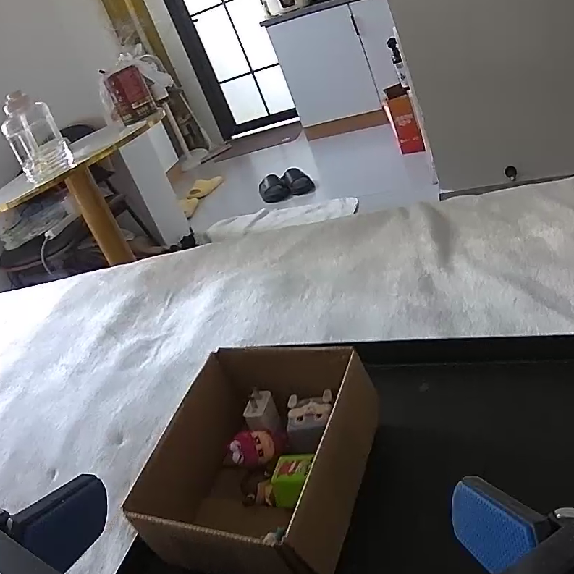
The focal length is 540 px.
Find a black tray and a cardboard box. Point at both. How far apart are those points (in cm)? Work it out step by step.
Black tray: pixel (517, 413), depth ≈ 43.4 cm
Cardboard box: pixel (184, 504), depth ≈ 45.1 cm
Offset in the image plane ≈ 30.1 cm
Depth offset = 45.1 - 43.4 = 1.7 cm
Straight-line distance = √(offset in the image plane² + depth offset²) = √(30.1² + 1.7²) = 30.1 cm
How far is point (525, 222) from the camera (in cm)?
66.2
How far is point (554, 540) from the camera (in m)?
0.075
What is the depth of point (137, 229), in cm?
194.3
